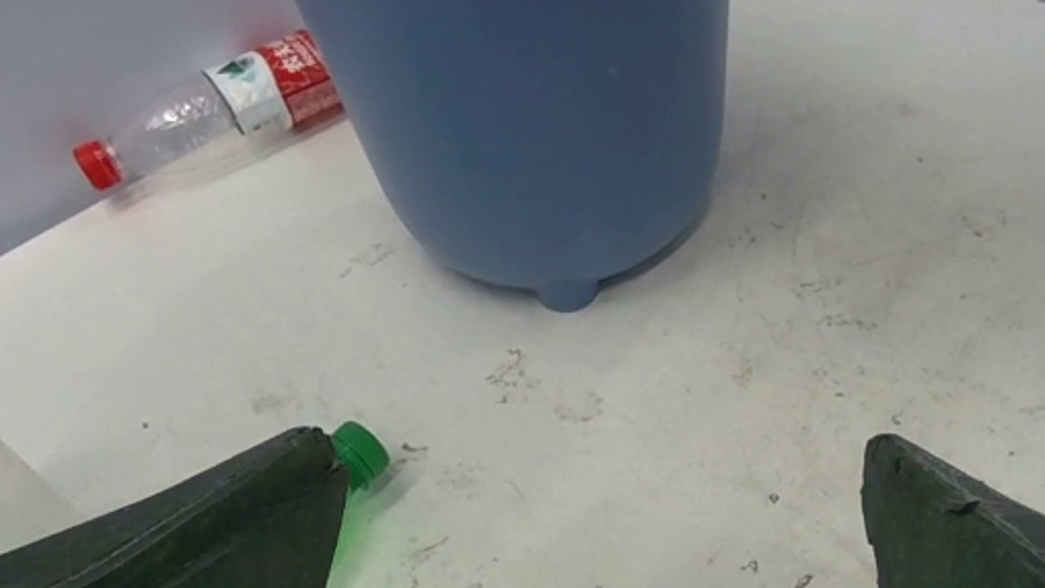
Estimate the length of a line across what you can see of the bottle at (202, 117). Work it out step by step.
Real size ~ 6.5 cm
Edge pixels: (185, 81), (227, 168)
Size in the image = sqrt((227 - 185)**2 + (168 - 81)**2) = 97 px
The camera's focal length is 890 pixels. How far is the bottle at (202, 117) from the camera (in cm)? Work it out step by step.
Distance from the camera = focal length * real size / size in the image = 890 * 6.5 / 97 = 59.6 cm
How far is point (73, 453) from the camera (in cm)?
48.3
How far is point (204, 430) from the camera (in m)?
0.484
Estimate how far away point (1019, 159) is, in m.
0.566
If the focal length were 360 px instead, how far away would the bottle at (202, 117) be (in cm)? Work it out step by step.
Distance from the camera = focal length * real size / size in the image = 360 * 6.5 / 97 = 24.1 cm
